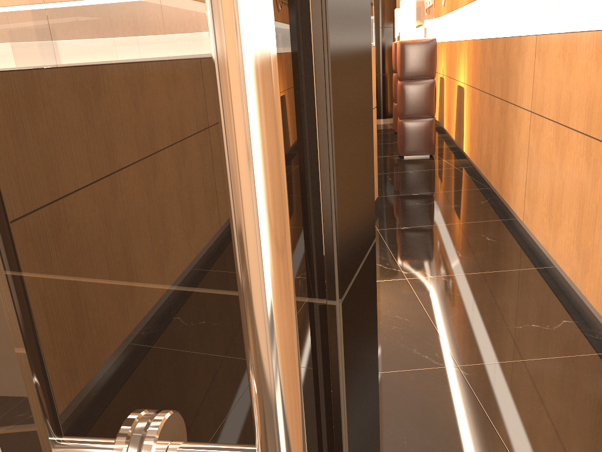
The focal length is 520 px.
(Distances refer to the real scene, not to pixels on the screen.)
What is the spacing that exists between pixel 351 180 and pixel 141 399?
37.3 inches

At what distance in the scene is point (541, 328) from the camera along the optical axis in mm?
2718

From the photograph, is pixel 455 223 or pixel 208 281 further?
pixel 455 223

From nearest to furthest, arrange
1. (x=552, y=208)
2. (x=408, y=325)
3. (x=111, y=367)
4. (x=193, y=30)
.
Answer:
(x=111, y=367), (x=193, y=30), (x=408, y=325), (x=552, y=208)

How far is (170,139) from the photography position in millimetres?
290

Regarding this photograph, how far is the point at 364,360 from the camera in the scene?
4.55ft

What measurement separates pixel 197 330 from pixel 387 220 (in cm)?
430

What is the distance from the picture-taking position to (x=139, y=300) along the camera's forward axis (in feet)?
0.82

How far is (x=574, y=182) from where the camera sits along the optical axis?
291 cm

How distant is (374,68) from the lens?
450 centimetres

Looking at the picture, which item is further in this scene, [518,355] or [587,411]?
[518,355]

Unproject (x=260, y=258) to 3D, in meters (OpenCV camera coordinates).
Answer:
(-0.02, 0.01, 0.21)

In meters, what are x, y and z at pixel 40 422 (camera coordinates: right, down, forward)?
(-0.09, 0.07, 0.18)

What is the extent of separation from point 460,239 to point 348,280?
3.05 metres

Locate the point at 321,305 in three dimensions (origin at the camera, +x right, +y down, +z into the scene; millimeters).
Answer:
(39, 153, 1003)

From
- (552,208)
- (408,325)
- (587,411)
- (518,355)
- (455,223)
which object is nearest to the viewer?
(587,411)

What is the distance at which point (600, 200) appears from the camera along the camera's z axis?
257 cm

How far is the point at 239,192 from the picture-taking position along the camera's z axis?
0.20 m

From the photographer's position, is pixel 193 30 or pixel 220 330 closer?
pixel 193 30

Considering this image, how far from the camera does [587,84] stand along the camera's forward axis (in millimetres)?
2706

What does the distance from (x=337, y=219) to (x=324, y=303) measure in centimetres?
17

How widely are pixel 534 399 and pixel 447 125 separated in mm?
6560

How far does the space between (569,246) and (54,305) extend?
3.27m
